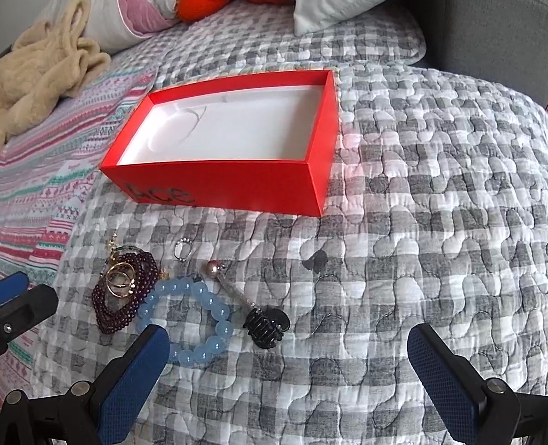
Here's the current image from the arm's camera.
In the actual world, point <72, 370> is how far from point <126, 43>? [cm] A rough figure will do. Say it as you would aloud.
Eighty-eight centimetres
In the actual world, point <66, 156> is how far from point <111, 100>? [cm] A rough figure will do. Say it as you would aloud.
Fifteen centimetres
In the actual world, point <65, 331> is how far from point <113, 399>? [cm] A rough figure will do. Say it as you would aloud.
Twenty-one centimetres
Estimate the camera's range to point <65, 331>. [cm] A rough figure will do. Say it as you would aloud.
Twenty centimetres
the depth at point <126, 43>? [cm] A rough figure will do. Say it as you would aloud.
Sixty-six centimetres
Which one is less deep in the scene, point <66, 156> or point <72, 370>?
Point <72, 370>
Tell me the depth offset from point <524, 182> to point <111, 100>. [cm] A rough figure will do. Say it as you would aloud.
Thirty-five centimetres
